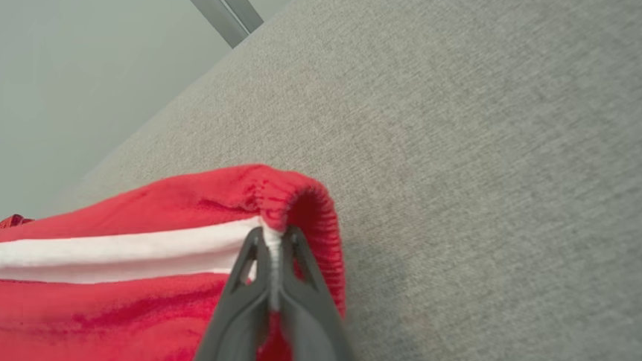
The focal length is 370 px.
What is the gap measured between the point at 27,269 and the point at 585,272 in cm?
22.9

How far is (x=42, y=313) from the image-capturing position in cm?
15.7

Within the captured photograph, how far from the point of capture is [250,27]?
0.659m

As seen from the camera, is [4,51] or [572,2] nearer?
[572,2]

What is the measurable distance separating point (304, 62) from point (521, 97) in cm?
12.7

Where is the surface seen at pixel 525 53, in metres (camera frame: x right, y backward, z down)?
(0.073, -0.147, -0.046)

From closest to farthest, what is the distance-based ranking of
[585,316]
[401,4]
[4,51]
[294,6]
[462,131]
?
[585,316] → [462,131] → [401,4] → [294,6] → [4,51]

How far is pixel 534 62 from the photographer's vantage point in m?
0.143

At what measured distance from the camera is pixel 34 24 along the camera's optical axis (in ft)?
1.812

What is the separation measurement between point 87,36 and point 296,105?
1.910 feet

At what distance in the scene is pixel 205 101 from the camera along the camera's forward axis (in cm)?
28.7

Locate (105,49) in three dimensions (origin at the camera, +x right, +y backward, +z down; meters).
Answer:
(-0.378, -0.609, -0.234)

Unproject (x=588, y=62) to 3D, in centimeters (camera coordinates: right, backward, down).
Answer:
(8.5, -13.2, -3.8)

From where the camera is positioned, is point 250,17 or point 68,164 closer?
point 250,17

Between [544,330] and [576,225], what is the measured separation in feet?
0.097

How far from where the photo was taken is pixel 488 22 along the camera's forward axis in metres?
0.166

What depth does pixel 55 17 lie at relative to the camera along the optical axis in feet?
1.824

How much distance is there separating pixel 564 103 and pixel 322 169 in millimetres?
86

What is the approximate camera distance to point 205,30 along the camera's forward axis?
63.5 cm

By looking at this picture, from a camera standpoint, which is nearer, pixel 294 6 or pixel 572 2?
pixel 572 2

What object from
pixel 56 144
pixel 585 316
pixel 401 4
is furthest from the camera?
pixel 56 144

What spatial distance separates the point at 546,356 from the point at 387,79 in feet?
0.409

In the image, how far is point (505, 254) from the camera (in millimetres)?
110
